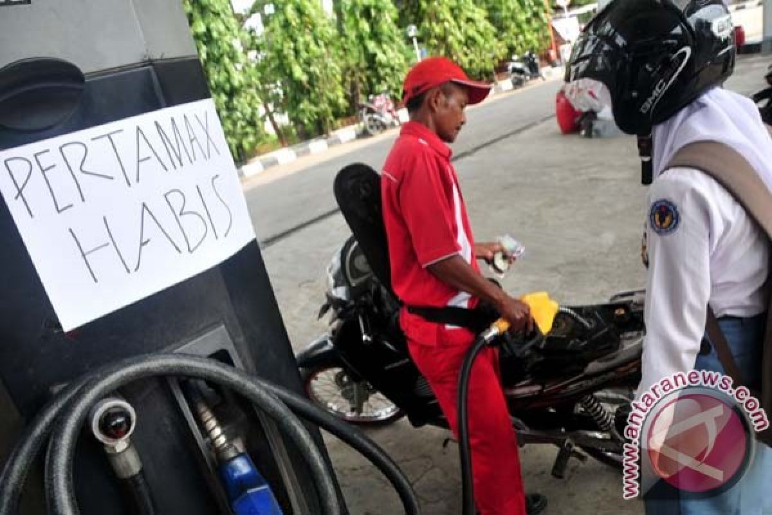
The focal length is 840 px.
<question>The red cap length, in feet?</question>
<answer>0.9</answer>
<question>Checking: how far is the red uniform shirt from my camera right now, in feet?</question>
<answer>8.1</answer>
